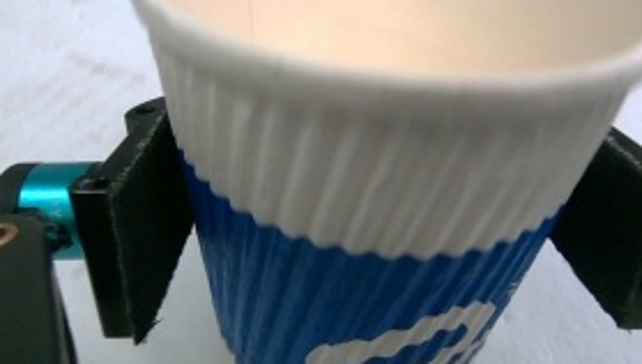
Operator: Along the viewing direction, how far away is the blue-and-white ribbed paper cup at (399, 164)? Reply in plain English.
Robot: The blue-and-white ribbed paper cup at (399, 164) sits about 2.1 inches away.
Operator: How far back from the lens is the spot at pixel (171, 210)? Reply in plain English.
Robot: About 3.5 inches from the camera.
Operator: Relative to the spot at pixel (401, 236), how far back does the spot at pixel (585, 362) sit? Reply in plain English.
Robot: The gap is 2.5 inches.
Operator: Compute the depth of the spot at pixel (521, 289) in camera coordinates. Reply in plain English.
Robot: Looks like 5.4 inches.
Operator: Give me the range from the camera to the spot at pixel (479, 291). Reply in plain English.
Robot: Somewhere near 2.9 inches.
